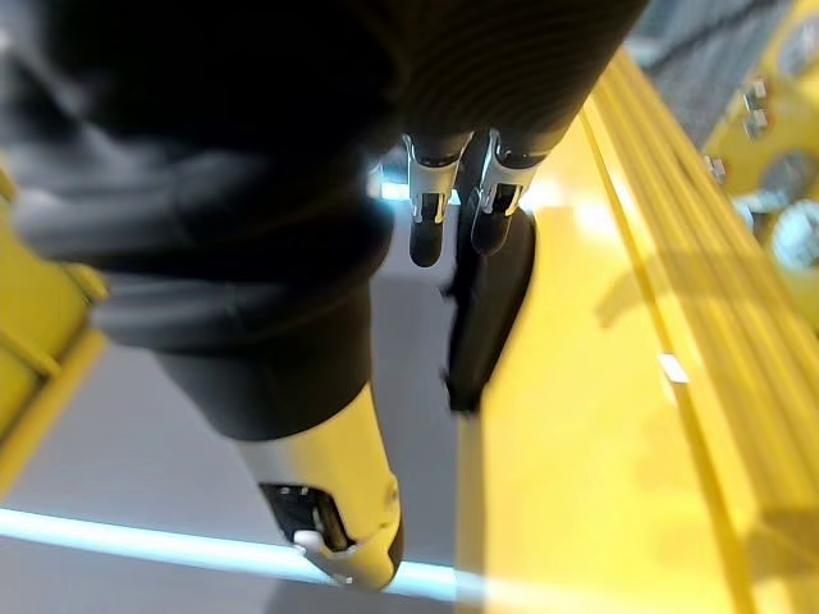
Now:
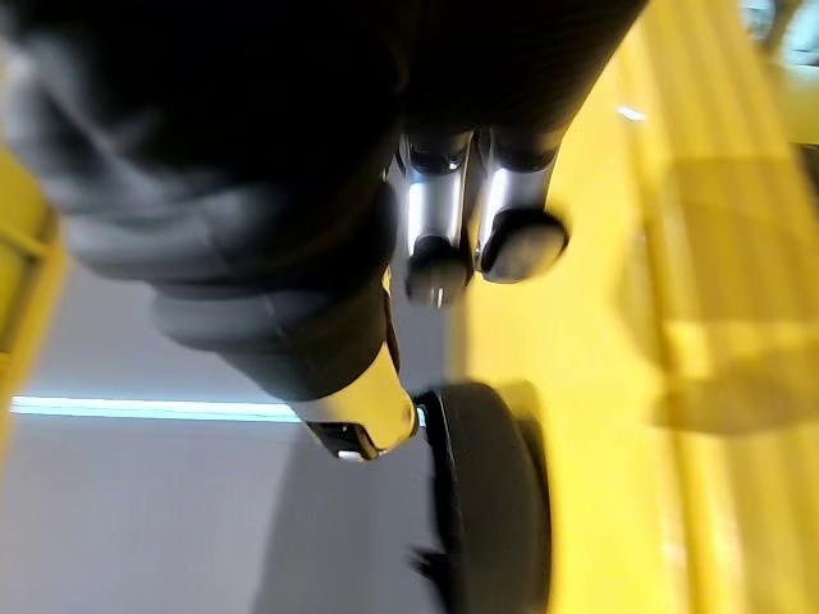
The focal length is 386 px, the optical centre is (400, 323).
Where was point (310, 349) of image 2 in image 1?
on the gripper
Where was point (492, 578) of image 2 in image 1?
out of view
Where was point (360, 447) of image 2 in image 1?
on the gripper
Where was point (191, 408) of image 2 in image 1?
[167, 553]
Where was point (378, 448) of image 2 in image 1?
on the gripper
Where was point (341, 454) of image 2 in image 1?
on the gripper
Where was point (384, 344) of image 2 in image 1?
on the gripper
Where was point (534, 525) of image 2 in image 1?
out of view
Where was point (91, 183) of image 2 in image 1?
on the gripper
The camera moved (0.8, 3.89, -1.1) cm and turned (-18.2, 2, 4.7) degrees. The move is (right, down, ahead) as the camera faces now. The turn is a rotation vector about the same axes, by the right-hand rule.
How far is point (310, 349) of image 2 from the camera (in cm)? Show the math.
In image 1: it moves with the camera, so can't triangulate
Depth by eye ≈ 7.7 cm
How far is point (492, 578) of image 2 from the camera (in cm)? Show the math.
In image 1: out of view, so can't triangulate
Depth by eye ≈ 22.4 cm
